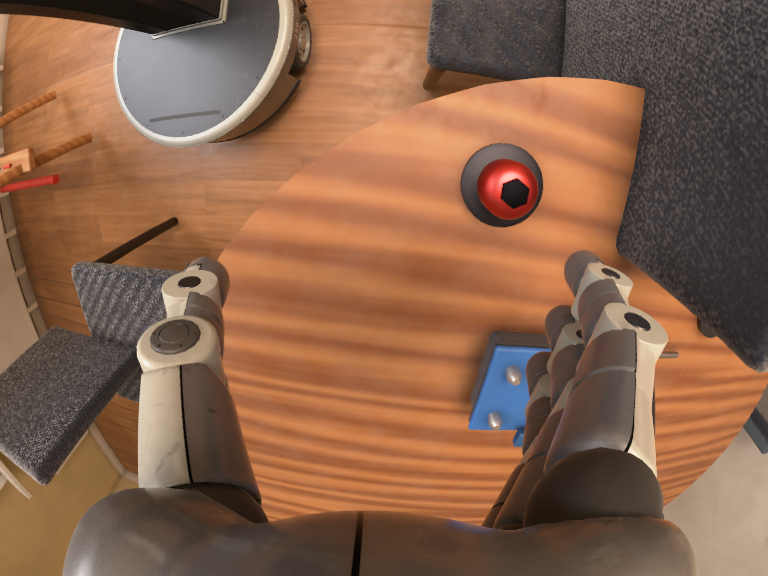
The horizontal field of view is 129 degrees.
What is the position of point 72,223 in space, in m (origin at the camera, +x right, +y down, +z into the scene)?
(-1.506, -0.312, 1.138)

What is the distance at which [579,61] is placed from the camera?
1.159 ft

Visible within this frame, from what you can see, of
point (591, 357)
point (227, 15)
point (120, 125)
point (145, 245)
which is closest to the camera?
point (591, 357)

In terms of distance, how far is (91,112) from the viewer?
0.908 meters

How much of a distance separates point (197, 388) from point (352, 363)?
12.79 inches

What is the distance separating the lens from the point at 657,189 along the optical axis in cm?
23.6

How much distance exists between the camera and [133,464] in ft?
6.921

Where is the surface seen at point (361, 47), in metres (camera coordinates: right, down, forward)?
(-0.067, -0.719, 0.841)

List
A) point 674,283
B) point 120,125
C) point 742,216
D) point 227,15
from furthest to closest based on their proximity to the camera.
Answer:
point 120,125 > point 227,15 > point 674,283 > point 742,216

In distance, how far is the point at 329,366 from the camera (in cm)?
40.2

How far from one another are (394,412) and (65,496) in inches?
117.92

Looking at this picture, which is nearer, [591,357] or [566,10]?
[591,357]

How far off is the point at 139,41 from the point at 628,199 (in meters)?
1.161

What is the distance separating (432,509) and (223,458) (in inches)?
25.43

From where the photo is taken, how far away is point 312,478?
52.7 cm

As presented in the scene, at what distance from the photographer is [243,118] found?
0.729 meters

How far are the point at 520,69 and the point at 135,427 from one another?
8.970 ft

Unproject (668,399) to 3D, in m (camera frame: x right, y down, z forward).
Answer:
(0.484, 0.190, 0.415)

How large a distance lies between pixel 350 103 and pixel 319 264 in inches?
31.17

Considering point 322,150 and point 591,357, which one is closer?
point 591,357

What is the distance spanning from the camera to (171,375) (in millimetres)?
79

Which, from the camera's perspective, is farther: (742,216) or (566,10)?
(566,10)

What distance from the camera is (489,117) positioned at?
10.52 inches
